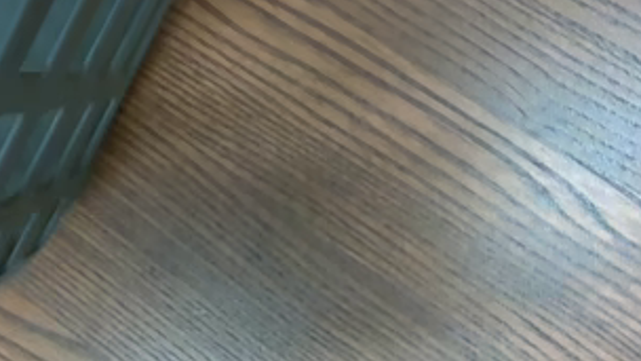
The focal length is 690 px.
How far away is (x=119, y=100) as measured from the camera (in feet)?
0.727

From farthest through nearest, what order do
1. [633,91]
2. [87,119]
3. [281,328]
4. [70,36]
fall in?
[281,328], [633,91], [87,119], [70,36]

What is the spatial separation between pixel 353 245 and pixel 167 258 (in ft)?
0.235

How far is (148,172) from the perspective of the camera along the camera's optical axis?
0.850ft

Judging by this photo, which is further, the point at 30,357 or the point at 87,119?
the point at 30,357

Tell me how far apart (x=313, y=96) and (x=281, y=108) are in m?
0.012

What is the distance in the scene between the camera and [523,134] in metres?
0.244

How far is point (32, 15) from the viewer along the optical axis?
0.411ft

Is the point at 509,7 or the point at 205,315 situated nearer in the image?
the point at 509,7

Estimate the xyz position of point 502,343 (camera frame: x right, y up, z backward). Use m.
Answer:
(0.065, -0.058, -0.253)

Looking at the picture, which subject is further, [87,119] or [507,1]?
[507,1]

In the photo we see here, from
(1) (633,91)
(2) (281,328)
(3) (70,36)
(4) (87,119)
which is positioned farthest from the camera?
(2) (281,328)

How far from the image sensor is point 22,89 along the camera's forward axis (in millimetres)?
139

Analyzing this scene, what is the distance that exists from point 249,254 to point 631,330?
0.137 meters

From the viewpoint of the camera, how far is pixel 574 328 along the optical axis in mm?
250

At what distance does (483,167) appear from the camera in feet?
0.810

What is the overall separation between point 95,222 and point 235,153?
63 millimetres

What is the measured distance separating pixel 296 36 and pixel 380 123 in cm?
4.4

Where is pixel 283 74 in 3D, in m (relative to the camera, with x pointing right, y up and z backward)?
(-0.014, 0.039, -0.250)

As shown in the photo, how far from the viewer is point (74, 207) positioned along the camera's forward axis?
0.264m

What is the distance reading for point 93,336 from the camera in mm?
268

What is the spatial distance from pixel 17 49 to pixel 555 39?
180mm

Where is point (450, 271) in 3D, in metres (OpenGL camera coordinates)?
(0.046, -0.033, -0.252)
